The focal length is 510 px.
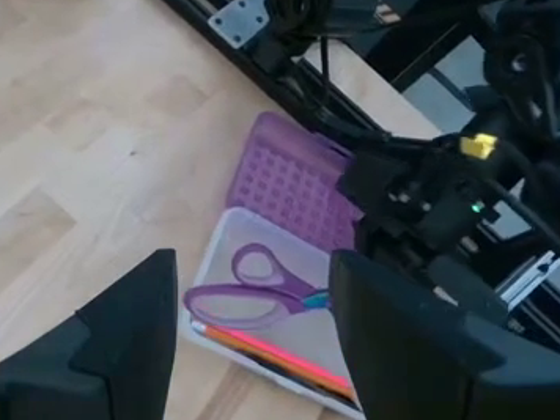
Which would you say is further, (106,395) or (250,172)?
(250,172)

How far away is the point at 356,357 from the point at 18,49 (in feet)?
1.64

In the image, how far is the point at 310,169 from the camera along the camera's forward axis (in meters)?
0.58

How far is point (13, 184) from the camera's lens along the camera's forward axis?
418 mm

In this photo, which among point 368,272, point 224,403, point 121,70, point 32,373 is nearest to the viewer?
point 32,373

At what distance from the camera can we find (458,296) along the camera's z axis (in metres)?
0.35

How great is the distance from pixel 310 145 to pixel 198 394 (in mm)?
297

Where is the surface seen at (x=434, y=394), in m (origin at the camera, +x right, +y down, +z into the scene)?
(0.020, 0.024, 0.071)

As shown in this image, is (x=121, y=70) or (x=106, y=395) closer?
(x=106, y=395)

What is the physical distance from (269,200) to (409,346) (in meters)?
0.46

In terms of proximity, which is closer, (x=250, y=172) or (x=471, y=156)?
(x=471, y=156)

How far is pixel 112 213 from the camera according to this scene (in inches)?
17.90

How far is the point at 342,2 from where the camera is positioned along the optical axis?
0.51 m

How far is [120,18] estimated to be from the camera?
1.808ft

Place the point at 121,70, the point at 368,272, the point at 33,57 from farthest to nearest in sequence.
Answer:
1. the point at 121,70
2. the point at 33,57
3. the point at 368,272

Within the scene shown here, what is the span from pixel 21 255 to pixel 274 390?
0.826 ft

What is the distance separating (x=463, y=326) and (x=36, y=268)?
398mm

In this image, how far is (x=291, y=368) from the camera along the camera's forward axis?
47.8cm

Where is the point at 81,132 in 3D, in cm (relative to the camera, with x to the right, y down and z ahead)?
(-19.3, -7.5, 47.0)

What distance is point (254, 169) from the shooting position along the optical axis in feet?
1.78

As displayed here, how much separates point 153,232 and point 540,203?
1.021 ft

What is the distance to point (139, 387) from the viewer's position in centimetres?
7.3

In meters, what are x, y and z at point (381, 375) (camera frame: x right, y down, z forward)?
(0.016, 0.027, 0.086)
